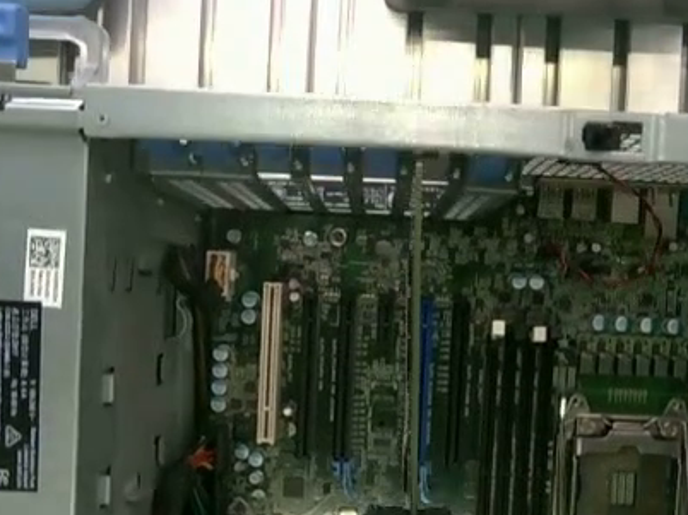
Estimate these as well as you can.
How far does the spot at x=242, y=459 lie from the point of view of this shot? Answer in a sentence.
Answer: The distance from the camera to the spot at x=242, y=459 comes out to 36.2 centimeters.
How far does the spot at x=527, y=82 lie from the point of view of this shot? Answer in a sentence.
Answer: The distance from the camera to the spot at x=527, y=82 comes out to 39.4 centimeters.
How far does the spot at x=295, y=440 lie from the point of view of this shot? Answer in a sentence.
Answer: The distance from the camera to the spot at x=295, y=440 comes out to 36.4 centimeters.
